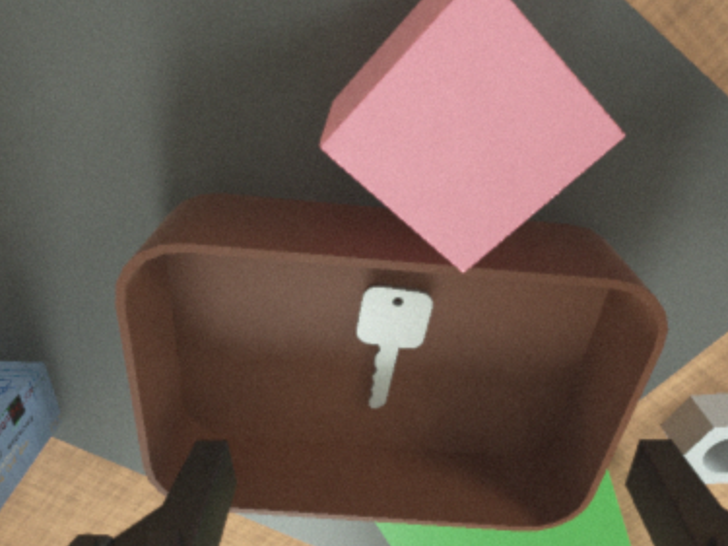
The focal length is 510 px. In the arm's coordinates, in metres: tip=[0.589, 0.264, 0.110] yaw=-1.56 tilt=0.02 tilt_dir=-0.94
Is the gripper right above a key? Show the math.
Key: pixel (391, 327)
Going straight down, the gripper lands at: (412, 316)
Gap right in the picture ≈ -0.007 m
Gap up in the picture ≈ -0.005 m
Picture right, in the arm's axes = (cos(yaw), sin(yaw)) = (cos(-1.56), sin(-1.56)) = (0.011, -1.000)
Picture up, in the arm's axes = (-sin(yaw), cos(yaw)) = (1.000, 0.011)
Move = gap right · picture right + gap up · picture up = -0.007 · (0.011, -1.000) + (-0.005) · (1.000, 0.011) = (-0.005, 0.007) m
Goal = tip + move = (0.589, 0.264) + (-0.005, 0.007) = (0.584, 0.271) m
Distance to move = √((-0.005)² + 0.007²) = 0.009 m
Lined up (within 0.02 m)? 0.009 < 0.02, so yes
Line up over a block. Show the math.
Block: pixel (466, 119)
Going straight down, the gripper lands at: (412, 316)
Gap right in the picture ≈ 0.008 m
Gap up in the picture ≈ 0.079 m
Picture right, in the arm's axes = (cos(yaw), sin(yaw)) = (cos(-1.56), sin(-1.56)) = (0.011, -1.000)
Picture up, in the arm's axes = (-sin(yaw), cos(yaw)) = (1.000, 0.011)
Move = gap right · picture right + gap up · picture up = 0.008 · (0.011, -1.000) + 0.079 · (1.000, 0.011) = (0.079, -0.007) m
Goal = tip + move = (0.589, 0.264) + (0.079, -0.007) = (0.668, 0.257) m
Distance to move = √(0.079² + (-0.007)²) = 0.079 m
Lined up before moving (within 0.02 m)? 0.079 ≥ 0.02, so no
